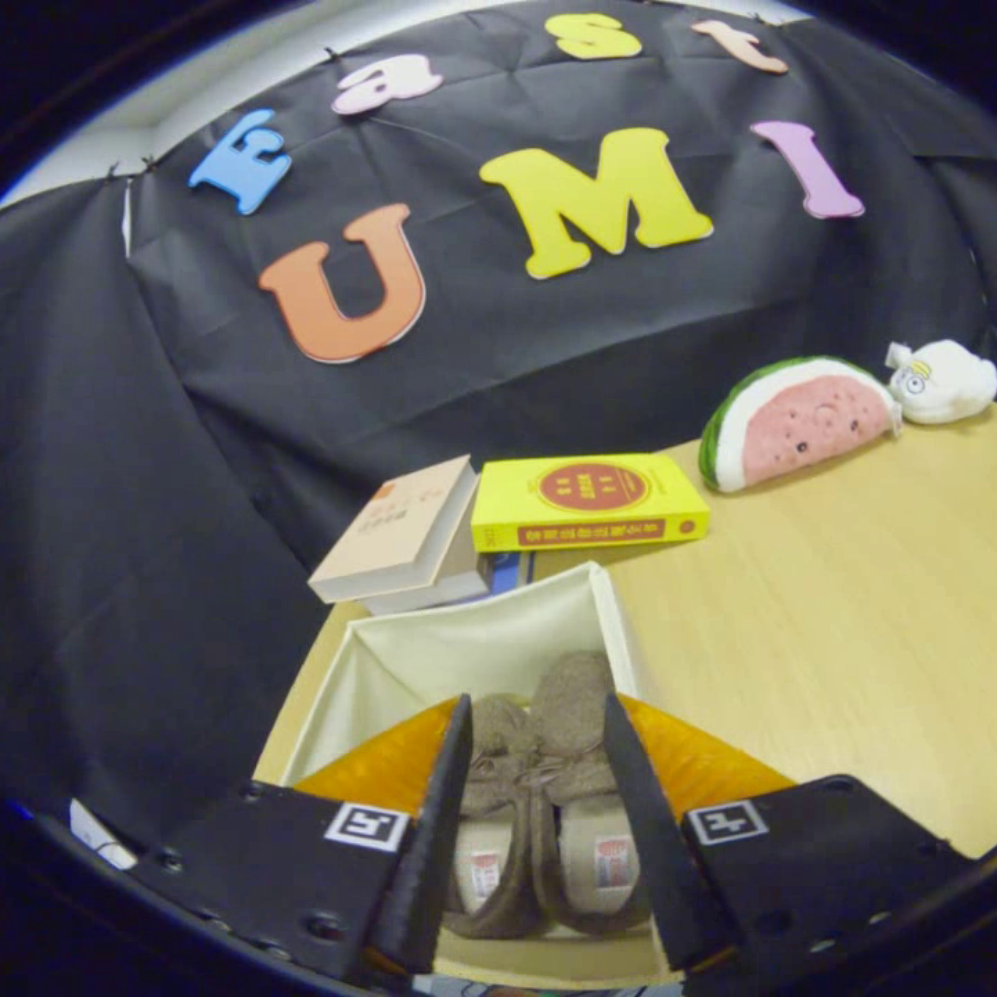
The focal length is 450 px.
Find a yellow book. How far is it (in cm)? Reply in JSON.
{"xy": [614, 500], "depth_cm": 49.7}
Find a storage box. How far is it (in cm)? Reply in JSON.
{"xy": [478, 648], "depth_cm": 27.4}
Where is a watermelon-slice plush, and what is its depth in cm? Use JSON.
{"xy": [810, 406], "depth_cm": 47.8}
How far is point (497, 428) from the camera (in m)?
0.807
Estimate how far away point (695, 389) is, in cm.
77.1
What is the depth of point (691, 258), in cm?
64.7
